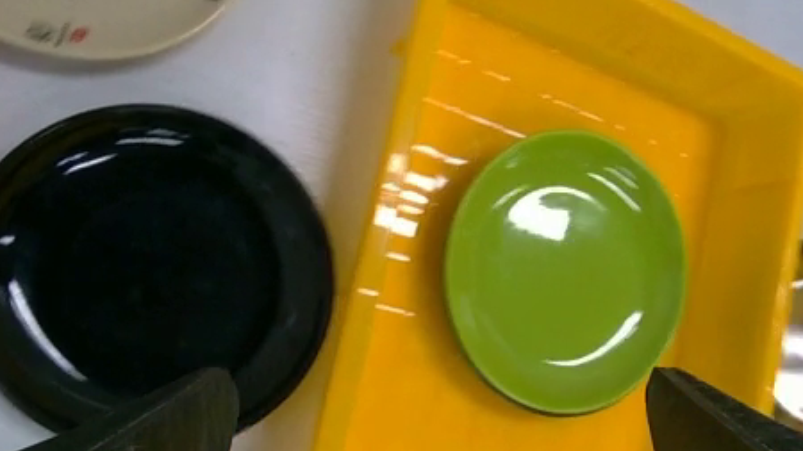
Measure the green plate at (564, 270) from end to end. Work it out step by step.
Real span ≈ 15.1 cm
Edges: (565, 131), (565, 414)
Apparent span = 414 − 131 = 283 px
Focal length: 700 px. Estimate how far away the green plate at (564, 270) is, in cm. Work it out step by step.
Depth = focal length × real span ÷ apparent span = 700 × 15.1 ÷ 283 = 37.3 cm
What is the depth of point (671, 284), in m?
0.402
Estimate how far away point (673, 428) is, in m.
0.135
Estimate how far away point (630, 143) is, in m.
0.416
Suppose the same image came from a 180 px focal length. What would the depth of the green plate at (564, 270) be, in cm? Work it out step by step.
Depth = focal length × real span ÷ apparent span = 180 × 15.1 ÷ 283 = 9.6 cm
